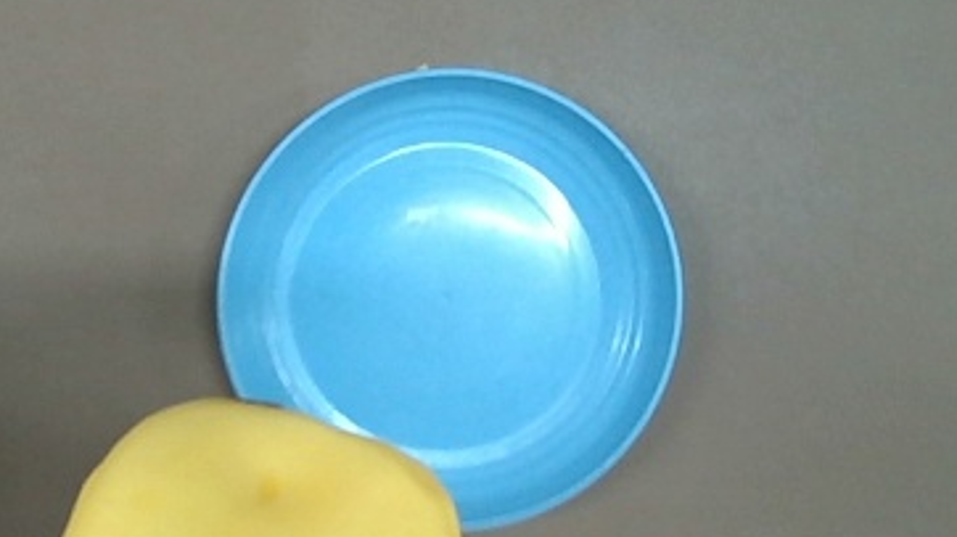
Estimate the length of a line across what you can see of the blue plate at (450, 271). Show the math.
Actual size ~ 19.5 cm
Edges: (263, 166), (659, 394)
Apparent size = sqrt((659 - 263)**2 + (394 - 166)**2) = 457 px
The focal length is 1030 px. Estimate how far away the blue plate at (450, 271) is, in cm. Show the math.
Depth = focal length * actual size / apparent size = 1030 * 19.5 / 457 = 43.9 cm
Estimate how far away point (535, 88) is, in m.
0.42
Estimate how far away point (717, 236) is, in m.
0.45
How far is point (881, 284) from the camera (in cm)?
44.9
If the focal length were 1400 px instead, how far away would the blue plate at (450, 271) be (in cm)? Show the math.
Depth = focal length * actual size / apparent size = 1400 * 19.5 / 457 = 59.7 cm
